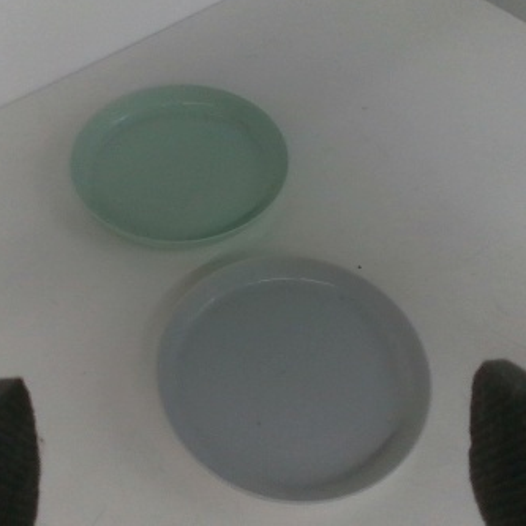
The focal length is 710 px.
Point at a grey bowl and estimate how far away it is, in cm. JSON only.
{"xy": [293, 371], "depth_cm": 52.0}
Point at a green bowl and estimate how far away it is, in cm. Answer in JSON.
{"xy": [180, 163], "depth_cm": 66.6}
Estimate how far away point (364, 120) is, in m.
0.72
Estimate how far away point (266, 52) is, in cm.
79.5
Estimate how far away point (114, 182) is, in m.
0.65
